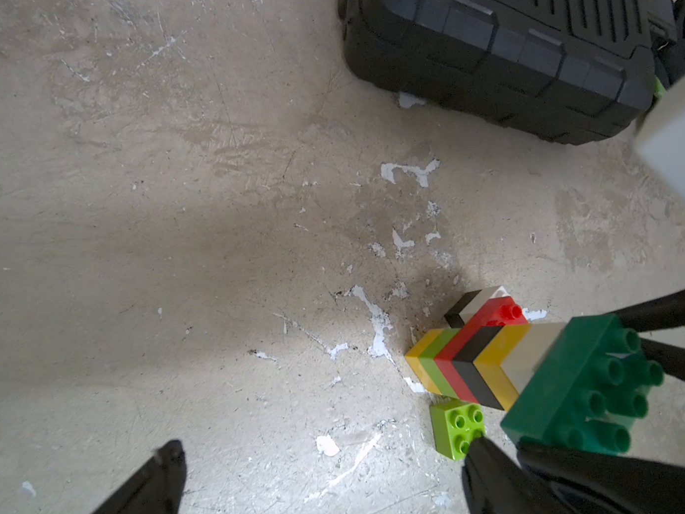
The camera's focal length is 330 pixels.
Distance the end effector must still advance to draw even with the lime-green square plastic brick at pixel 457,417? Measure in centimeters. 10.4 cm
Is the lime-green square plastic brick at pixel 457,417 to your left, gripper-wise? No
